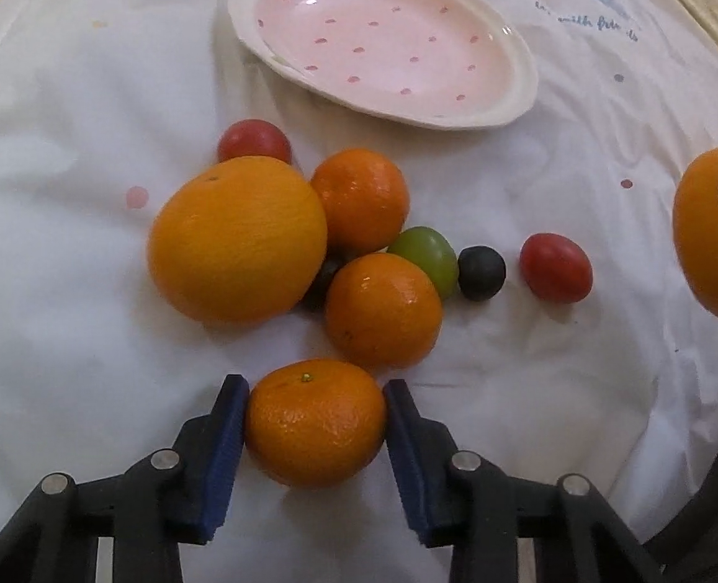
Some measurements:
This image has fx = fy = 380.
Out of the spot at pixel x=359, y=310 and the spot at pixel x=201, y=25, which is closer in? That would be the spot at pixel x=359, y=310.
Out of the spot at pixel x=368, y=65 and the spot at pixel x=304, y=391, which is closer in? That would be the spot at pixel x=304, y=391.
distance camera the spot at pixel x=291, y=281 It's about 4.7 inches away.
